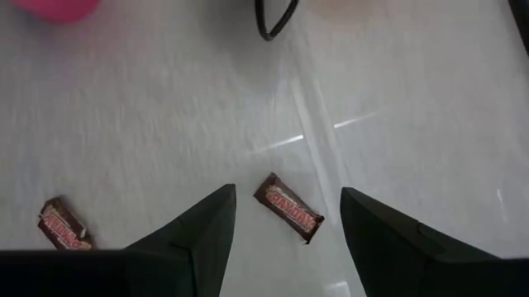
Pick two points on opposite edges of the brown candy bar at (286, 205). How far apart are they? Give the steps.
Physical size ≈ 8.5 cm
Opposite edges: (261, 183), (316, 231)
Size in the image = √((316 - 261)² + (231 - 183)²) = 73 px
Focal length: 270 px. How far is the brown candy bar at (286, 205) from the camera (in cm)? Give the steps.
Depth = focal length · physical size / size in the image = 270 · 8.5 / 73 = 31.4 cm
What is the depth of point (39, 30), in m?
0.351
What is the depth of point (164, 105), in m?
0.342
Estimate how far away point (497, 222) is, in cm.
32.4
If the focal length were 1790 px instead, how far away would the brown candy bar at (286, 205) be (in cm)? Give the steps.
Depth = focal length · physical size / size in the image = 1790 · 8.5 / 73 = 208.4 cm
